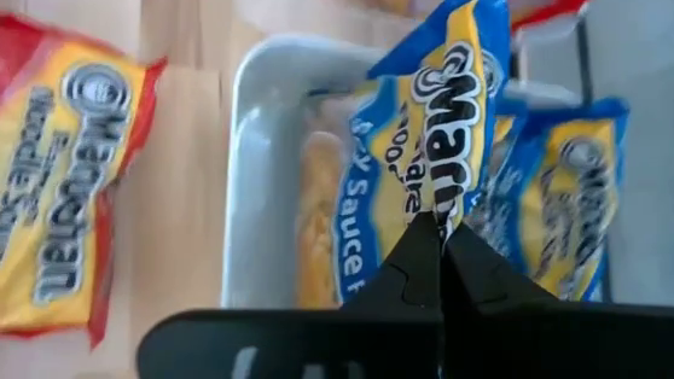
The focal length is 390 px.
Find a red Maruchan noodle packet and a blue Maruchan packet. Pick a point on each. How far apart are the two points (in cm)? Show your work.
Red Maruchan noodle packet: pixel (76, 91), depth ≈ 15.9 cm
Blue Maruchan packet: pixel (551, 205), depth ≈ 21.1 cm
Difference in the image plane ≈ 22.4 cm
Depth difference = 21.1 − 15.9 = 5.2 cm
Distance = √(difference in the image plane² + depth difference²) = √(22.4² + 5.2²) = 23.0 cm
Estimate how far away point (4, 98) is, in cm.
14.9
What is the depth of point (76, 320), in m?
0.156
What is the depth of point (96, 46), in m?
0.165
